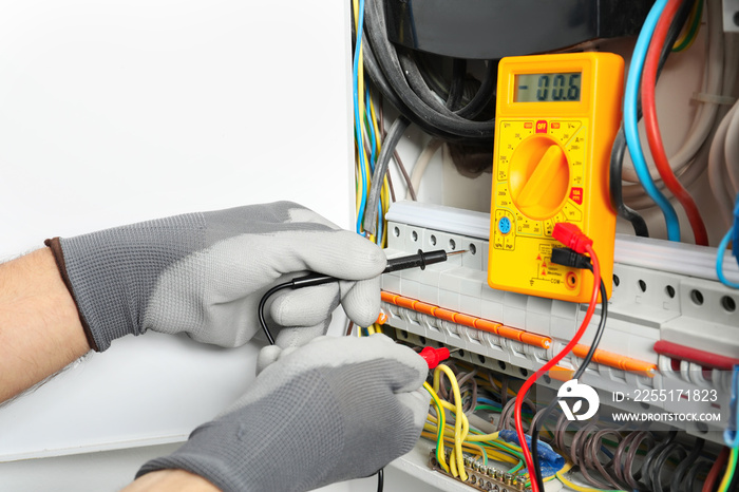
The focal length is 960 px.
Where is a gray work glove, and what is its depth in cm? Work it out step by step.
Position in the image: (218, 275)
Edges: (62, 278), (382, 268)
Apparent size = √((382 - 62)² + (278 - 268)²) = 320 px
Actual size ≈ 17.2 cm
Depth = focal length · actual size / apparent size = 960 · 17.2 / 320 = 51.6 cm
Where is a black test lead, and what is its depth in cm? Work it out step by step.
Position in the image: (325, 279)
Edges: (260, 304), (465, 249)
Apparent size = √((465 - 260)² + (304 - 249)²) = 212 px
Actual size ≈ 12.1 cm
Depth = focal length · actual size / apparent size = 960 · 12.1 / 212 = 54.8 cm
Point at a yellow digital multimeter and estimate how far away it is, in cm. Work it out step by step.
Position in the image: (553, 169)
Edges: (538, 294), (566, 55)
Apparent size = √((566 - 538)² + (294 - 55)²) = 241 px
Actual size ≈ 12.5 cm
Depth = focal length · actual size / apparent size = 960 · 12.5 / 241 = 49.8 cm
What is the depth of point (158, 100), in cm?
51.5
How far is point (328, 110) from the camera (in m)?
0.548
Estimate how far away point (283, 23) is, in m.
0.531
